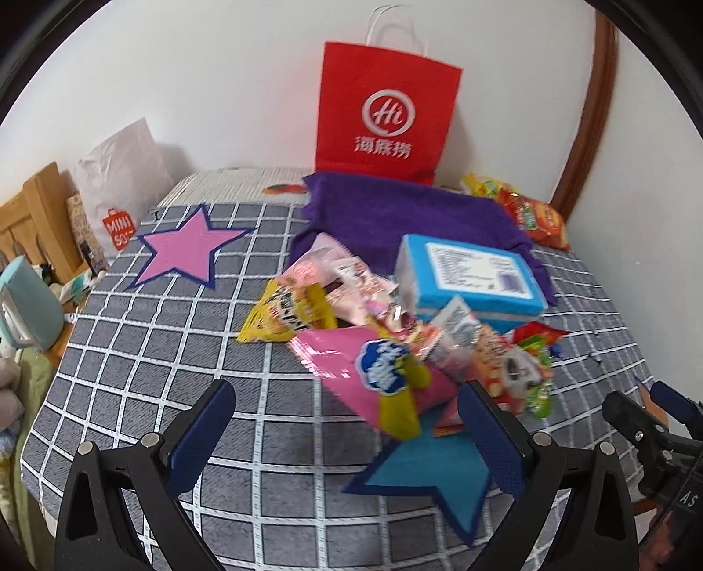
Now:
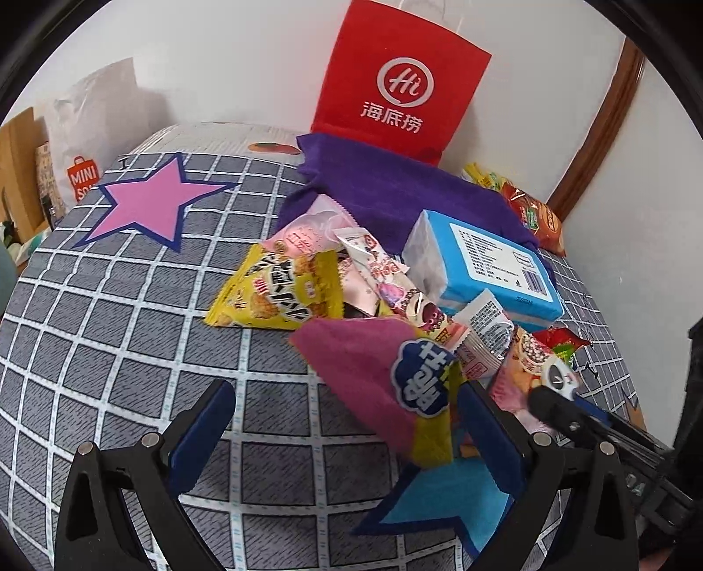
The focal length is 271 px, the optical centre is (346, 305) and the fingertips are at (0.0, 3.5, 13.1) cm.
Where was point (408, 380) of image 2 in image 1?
[368, 368]
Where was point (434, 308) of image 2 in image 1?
[410, 316]
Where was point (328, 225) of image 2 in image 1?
[326, 258]
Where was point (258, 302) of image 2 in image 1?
[273, 323]
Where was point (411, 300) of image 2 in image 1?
[390, 312]
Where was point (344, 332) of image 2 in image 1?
[323, 339]
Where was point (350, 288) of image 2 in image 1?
[346, 306]
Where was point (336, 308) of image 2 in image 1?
[331, 323]
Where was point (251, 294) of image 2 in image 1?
[268, 317]
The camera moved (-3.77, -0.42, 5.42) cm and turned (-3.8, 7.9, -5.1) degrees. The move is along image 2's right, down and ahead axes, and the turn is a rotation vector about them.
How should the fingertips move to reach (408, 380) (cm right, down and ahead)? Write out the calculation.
In image 1: (368, 368)
Lens distortion: small
With the camera's turn undone = (368, 368) rotated by (3.8, -7.9, 5.1) degrees = (326, 349)
Shift in x = 326 − 408 = -82 px
Pixels from centre = 326 − 346 = -20 px
Depth = (focal length × move right − pixels from centre × move ahead) ÷ shift = (271 × (-3.77) − (-20) × 5.42) ÷ (-82) = (-1021.67 − (-108.4)) ÷ (-82) = -913.27 ÷ (-82) = 11.1 cm
Right of the camera = (x − centre x) × depth ÷ focal length = (408 − 346) × 11.1 ÷ 271 = 2.5 cm
Down from the camera = (y − centre y) × depth ÷ focal length = (380 − 305) × 11.1 ÷ 271 = 3.1 cm
Offset = (right, down, depth) − fingertips = (2.5, 3.1, 11.1) − (0.0, 3.5, 13.1) = (2.5, -0.4, -2.0) cm
Between the fingers? maybe
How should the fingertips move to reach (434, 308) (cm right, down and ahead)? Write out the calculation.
In image 1: (410, 316)
Lens distortion: small
With the camera's turn undone = (410, 316) rotated by (3.8, -7.9, 5.1) degrees = (371, 302)
Shift in x = 371 − 434 = -63 px
Pixels from centre = 371 − 346 = 25 px
Depth = (focal length × move right − pixels from centre × move ahead) ÷ shift = (271 × (-3.77) − 25 × 5.42) ÷ (-63) = (-1021.67 − 135.5) ÷ (-63) = -1157.17 ÷ (-63) = 18.4 cm
Right of the camera ≈ 6.2 cm
Down from the camera ≈ 0.2 cm
Offset = (right, down, depth) − fingertips = (6.2, 0.2, 18.4) − (0.0, 3.5, 13.1) = (6.2, -3.3, 5.3) cm
Between the fingers? no
